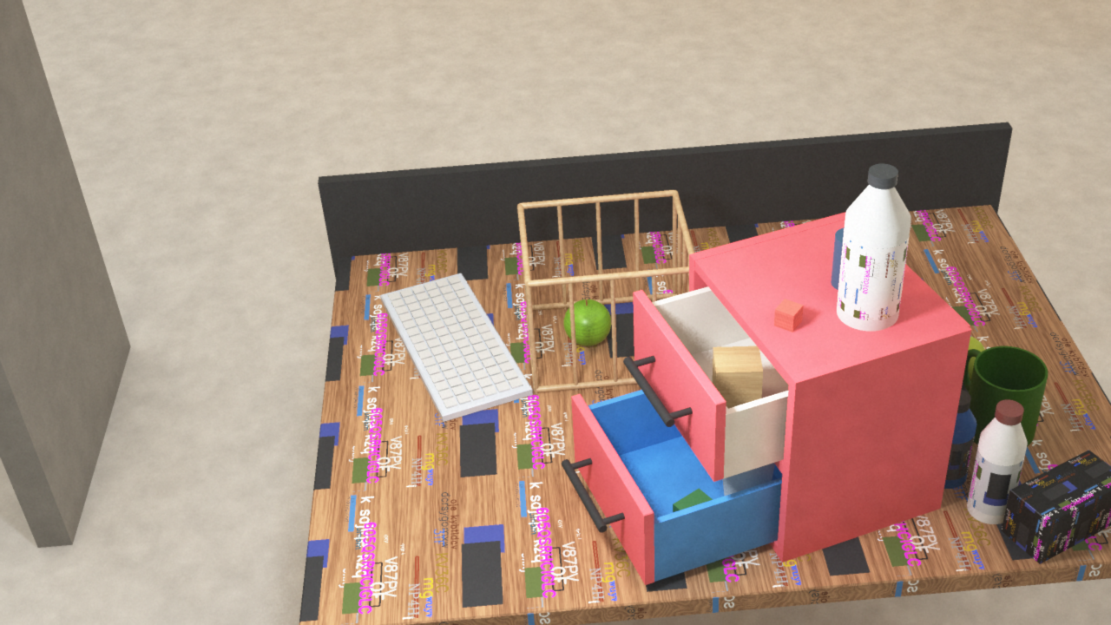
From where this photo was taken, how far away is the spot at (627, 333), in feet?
6.4 feet
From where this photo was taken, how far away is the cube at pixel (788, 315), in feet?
4.9 feet
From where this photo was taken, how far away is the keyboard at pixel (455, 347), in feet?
6.3 feet
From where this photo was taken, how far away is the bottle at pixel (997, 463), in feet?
5.1 feet
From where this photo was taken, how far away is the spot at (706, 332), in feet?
5.4 feet
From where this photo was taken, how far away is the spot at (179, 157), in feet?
12.0 feet
